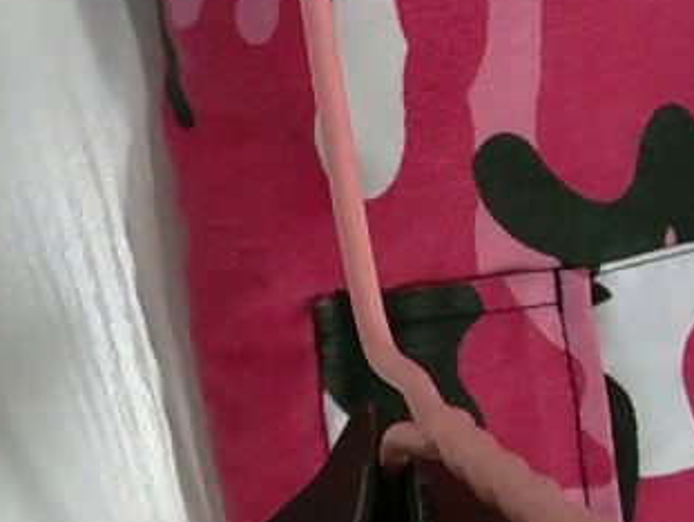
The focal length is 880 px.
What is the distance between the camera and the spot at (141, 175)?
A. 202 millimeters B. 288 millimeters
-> A.
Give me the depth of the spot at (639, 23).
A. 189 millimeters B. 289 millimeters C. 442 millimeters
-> A.
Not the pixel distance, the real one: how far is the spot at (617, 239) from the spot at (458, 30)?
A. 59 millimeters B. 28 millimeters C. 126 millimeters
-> A.
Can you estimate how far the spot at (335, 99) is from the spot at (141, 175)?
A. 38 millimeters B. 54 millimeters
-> B.
